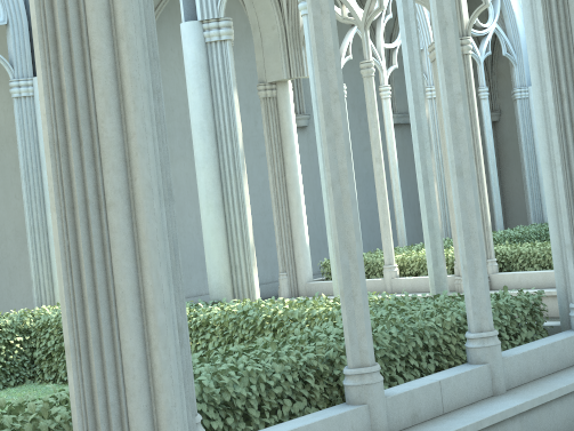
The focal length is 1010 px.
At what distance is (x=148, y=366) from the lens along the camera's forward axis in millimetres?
4983

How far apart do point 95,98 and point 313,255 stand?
18979 mm

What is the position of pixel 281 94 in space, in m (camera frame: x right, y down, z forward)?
(-0.10, -2.08, 17.39)

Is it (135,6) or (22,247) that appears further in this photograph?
(22,247)

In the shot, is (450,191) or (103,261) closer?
(103,261)

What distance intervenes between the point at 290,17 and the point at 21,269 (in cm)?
669

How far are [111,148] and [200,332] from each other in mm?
5678

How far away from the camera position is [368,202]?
25276 millimetres

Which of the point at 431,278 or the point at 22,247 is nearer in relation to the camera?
the point at 431,278

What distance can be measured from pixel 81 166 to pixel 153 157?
1.13 feet

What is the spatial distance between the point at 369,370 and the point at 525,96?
1779 centimetres

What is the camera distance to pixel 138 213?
4953mm

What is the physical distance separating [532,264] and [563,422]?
7.77 meters

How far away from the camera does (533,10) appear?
8.36 meters

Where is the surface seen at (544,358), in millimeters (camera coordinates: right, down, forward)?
(1948, 1079, 7586)

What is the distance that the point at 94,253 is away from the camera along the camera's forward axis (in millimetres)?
4947

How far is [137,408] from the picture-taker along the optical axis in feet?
16.2

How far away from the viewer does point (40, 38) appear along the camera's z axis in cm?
494

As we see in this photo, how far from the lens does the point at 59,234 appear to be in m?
4.94

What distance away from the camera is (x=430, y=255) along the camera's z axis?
9.49 metres

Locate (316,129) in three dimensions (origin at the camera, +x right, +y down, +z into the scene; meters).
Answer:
(0.31, -0.89, 10.44)

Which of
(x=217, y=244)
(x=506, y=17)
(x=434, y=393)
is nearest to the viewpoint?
(x=434, y=393)

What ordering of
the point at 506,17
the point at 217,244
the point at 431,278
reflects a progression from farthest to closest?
the point at 506,17, the point at 217,244, the point at 431,278
